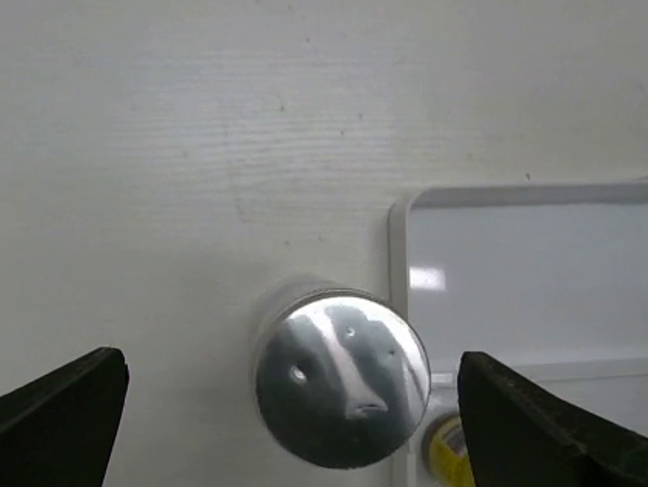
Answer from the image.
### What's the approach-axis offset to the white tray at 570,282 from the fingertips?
The white tray at 570,282: 14.5 centimetres.

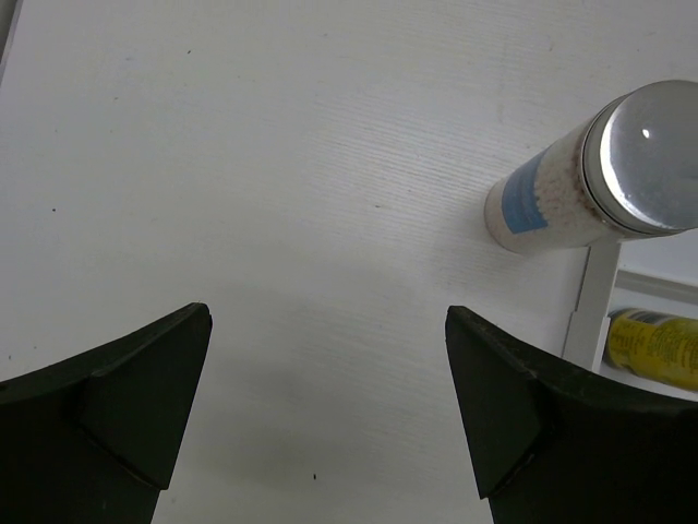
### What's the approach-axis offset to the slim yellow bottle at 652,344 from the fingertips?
The slim yellow bottle at 652,344: 3.8 centimetres.

